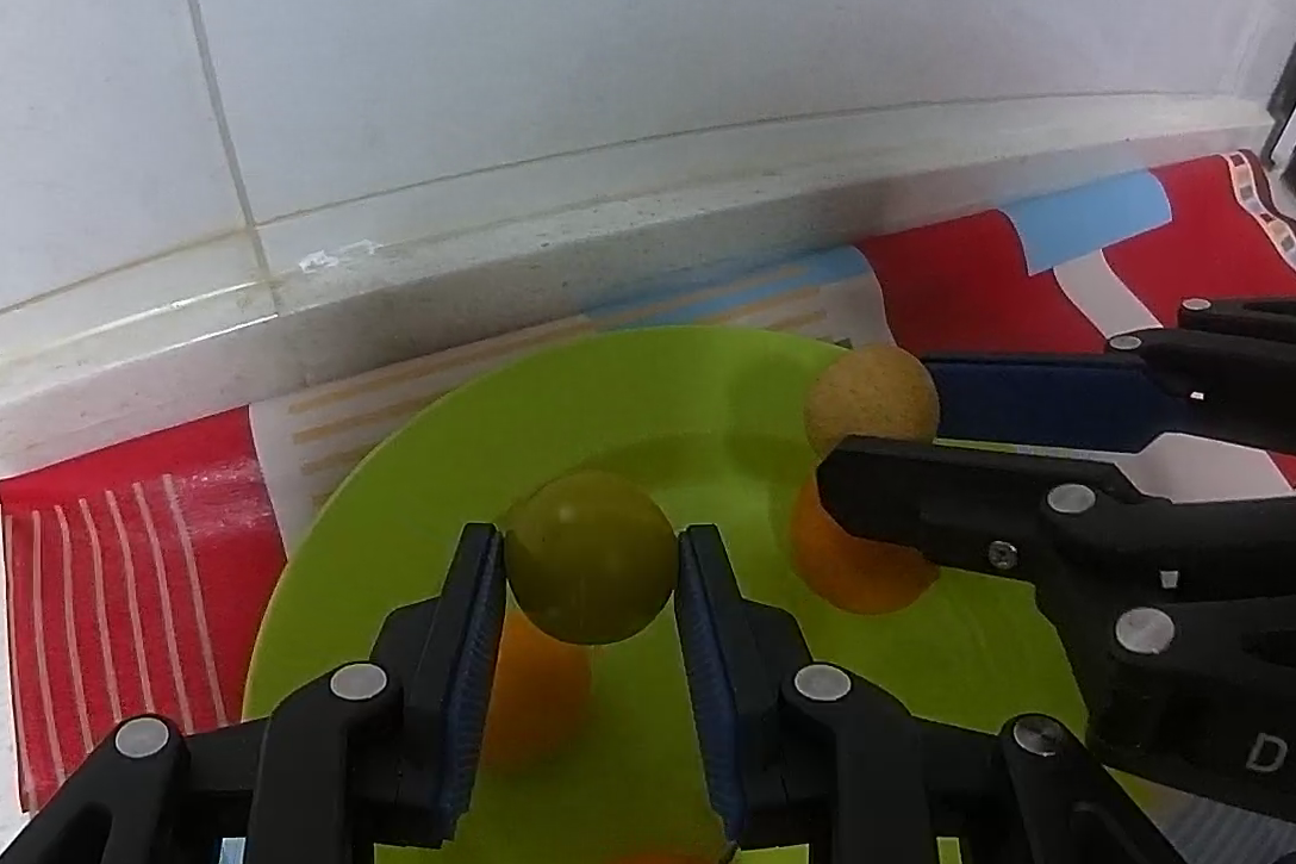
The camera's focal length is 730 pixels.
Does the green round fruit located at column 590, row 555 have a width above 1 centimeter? yes
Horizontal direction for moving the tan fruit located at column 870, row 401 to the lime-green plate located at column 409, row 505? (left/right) left
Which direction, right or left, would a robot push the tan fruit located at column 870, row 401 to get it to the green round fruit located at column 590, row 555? left
